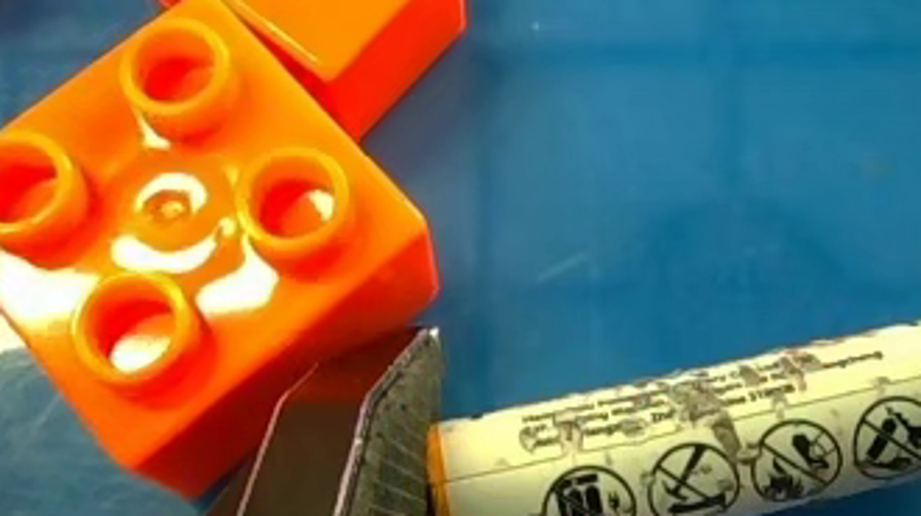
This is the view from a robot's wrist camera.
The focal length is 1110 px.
<question>Does the orange brick @ (177, 227) fit in 6 centimeters of space side to side? True or false?</question>
<answer>true</answer>
